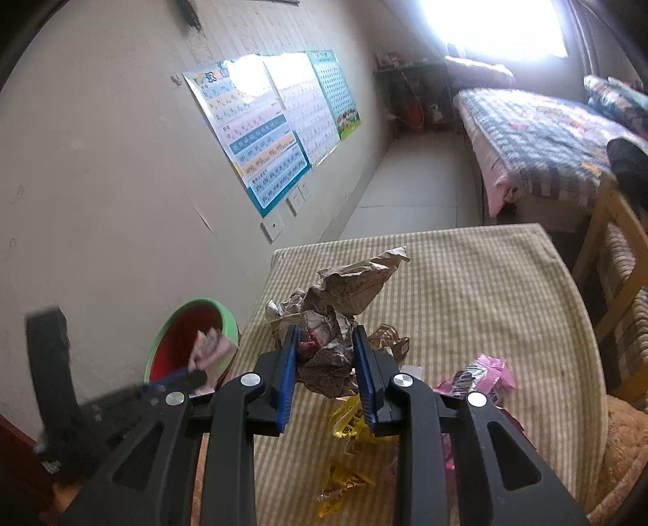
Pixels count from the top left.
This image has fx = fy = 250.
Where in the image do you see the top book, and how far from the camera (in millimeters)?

This photo doesn't show any top book.

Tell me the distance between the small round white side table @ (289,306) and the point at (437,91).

I can't answer that: there isn't a small round white side table in the photo.

I need to know which of the point at (319,467) and the bin is farther from the camera.

The bin, it's more distant.

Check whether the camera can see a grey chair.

Nope.

Guess how far the point at (395,177) is from the lens.

Roughly 1569 mm.

